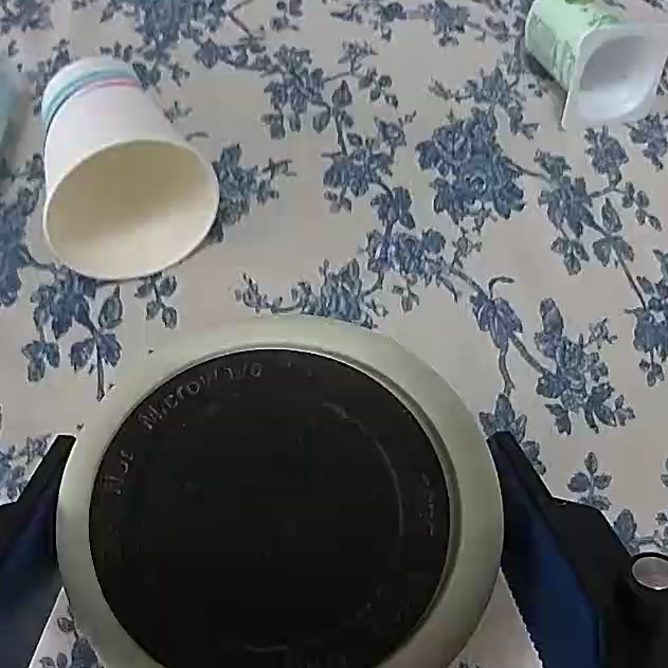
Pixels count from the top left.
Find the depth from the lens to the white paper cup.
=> The depth is 23.9 cm.
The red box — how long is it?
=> I don't see any red box in this image.
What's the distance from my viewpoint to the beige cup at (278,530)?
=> Somewhere near 8.8 cm.
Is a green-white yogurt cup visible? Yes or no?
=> Yes
